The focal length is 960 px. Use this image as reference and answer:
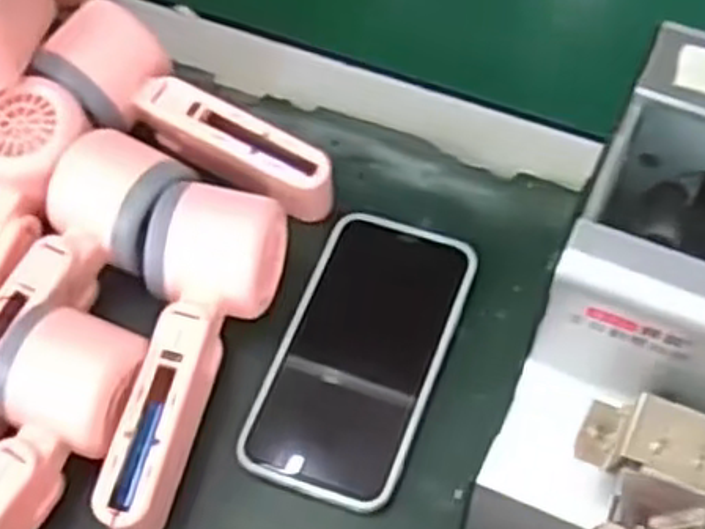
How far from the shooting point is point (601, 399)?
0.359 meters

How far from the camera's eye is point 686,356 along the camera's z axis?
0.323m

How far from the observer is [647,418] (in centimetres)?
33.5

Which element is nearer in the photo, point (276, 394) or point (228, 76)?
point (276, 394)

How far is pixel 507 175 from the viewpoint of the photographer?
507mm

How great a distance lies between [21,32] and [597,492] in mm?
352

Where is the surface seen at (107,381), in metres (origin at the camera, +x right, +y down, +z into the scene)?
(-0.106, 0.051, 0.415)

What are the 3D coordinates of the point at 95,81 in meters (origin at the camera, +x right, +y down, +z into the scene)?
(-0.129, -0.091, 0.498)

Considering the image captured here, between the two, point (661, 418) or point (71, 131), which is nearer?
point (661, 418)

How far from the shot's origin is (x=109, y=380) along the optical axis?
415 mm

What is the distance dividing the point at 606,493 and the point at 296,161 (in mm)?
223

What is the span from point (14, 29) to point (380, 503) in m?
0.290

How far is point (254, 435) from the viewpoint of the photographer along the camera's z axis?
1.441 ft

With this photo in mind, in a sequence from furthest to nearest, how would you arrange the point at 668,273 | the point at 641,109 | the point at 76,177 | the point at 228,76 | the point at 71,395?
1. the point at 228,76
2. the point at 76,177
3. the point at 71,395
4. the point at 641,109
5. the point at 668,273

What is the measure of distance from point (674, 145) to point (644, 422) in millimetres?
108

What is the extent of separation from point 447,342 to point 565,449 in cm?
11.6

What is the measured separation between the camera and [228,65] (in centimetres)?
55.2

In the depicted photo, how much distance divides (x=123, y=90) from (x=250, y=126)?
69 millimetres

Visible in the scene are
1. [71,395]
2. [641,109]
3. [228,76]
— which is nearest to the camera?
[641,109]

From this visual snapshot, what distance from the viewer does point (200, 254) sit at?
17.53 inches

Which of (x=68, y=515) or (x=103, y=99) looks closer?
(x=68, y=515)

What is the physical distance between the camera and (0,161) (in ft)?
1.548

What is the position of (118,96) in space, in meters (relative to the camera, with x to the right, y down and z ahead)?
(-0.118, -0.083, 0.499)
